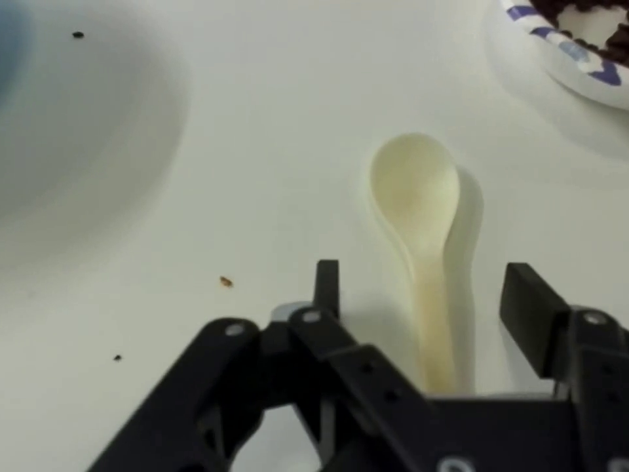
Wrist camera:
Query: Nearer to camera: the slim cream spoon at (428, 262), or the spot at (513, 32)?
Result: The slim cream spoon at (428, 262)
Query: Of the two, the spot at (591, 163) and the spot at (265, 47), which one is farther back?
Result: The spot at (265, 47)
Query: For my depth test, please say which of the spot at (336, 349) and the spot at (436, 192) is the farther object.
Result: The spot at (436, 192)
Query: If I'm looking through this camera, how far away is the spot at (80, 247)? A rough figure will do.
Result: Approximately 18 cm
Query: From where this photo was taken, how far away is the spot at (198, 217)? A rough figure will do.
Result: Approximately 19 cm
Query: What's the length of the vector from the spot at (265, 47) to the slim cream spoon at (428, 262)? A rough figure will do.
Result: Approximately 14 cm
